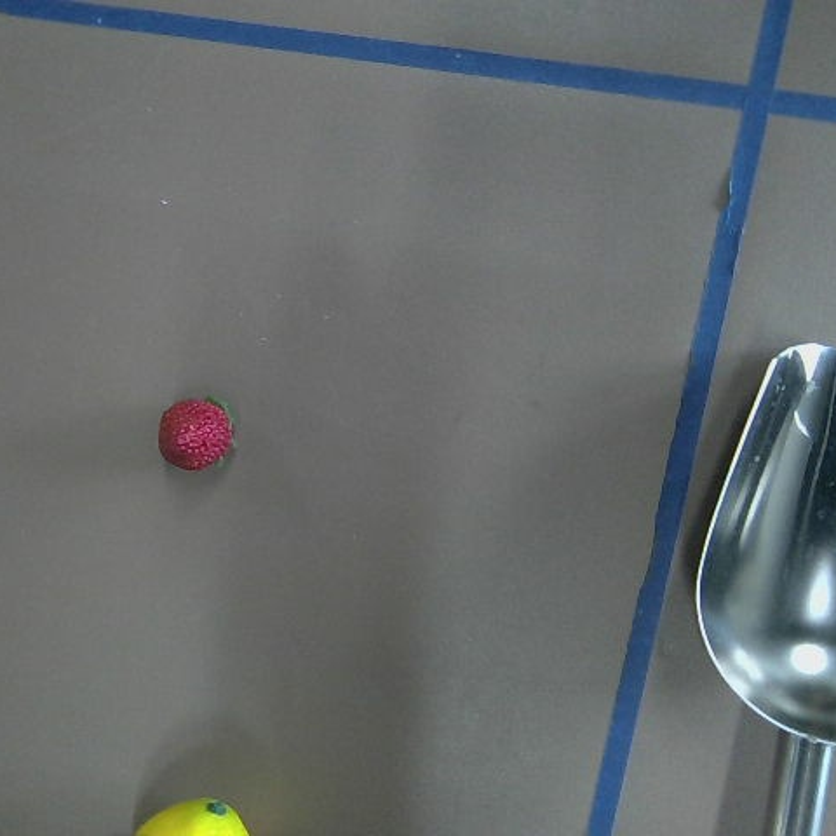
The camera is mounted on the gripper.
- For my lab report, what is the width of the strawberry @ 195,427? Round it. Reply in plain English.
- Best guess: 3 centimeters.
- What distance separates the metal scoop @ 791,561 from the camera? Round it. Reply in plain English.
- It's roughly 31 centimeters from the lens.
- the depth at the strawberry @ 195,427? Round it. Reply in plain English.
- Estimated at 34 centimeters.
